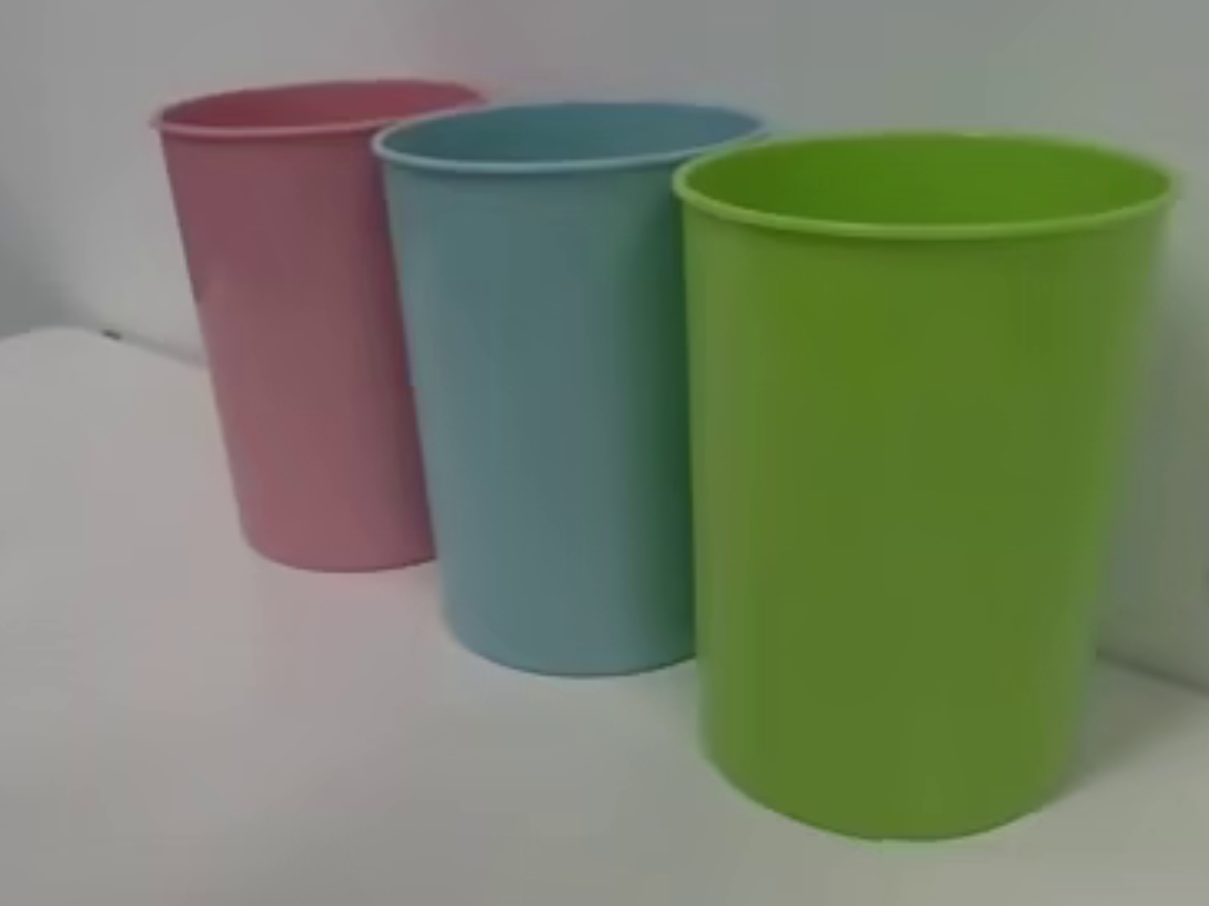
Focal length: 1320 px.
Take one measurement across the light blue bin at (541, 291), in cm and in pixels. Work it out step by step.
Actual size ≈ 26.3 cm
Opposite edges: (566, 104), (566, 674)
Size in pixels = 674 - 104 = 570 px
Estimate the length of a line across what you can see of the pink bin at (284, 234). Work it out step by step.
Actual size ≈ 26.2 cm
Opposite edges: (314, 84), (314, 567)
Size in pixels = 567 - 84 = 483 px
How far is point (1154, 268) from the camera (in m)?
0.40
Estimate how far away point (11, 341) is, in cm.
108.0
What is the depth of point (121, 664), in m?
0.61
